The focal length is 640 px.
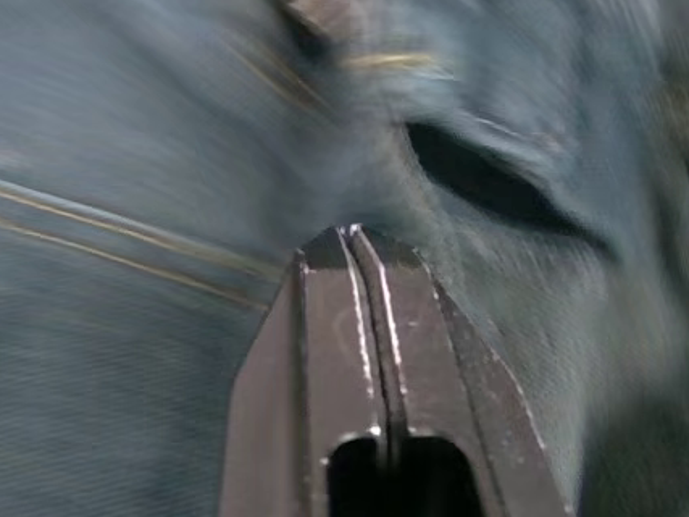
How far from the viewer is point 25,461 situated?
3.57 inches

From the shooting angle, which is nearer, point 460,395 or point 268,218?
point 460,395

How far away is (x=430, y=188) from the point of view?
10.3 cm

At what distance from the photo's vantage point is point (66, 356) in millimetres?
92

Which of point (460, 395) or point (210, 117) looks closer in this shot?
point (460, 395)

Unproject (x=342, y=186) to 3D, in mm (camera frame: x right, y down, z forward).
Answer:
(0, -11, 101)

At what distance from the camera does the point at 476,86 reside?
0.340ft

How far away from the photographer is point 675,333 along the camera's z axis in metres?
0.112

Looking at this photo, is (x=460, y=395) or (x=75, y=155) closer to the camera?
(x=460, y=395)

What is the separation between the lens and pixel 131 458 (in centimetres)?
9.0

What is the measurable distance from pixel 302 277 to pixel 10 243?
50 mm

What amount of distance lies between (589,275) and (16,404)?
92 millimetres

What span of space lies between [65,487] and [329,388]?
5.1 centimetres

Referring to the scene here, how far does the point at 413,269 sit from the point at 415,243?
2.3 cm

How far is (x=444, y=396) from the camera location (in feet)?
0.210

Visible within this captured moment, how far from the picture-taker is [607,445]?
0.103 meters

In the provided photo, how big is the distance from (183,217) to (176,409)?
0.030 m

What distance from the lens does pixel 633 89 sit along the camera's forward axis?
12.0 cm

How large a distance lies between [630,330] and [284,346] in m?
0.067

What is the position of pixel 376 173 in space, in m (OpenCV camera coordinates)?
(0.005, -0.013, 0.098)

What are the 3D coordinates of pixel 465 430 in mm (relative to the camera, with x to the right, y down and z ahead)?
(11, 16, 62)
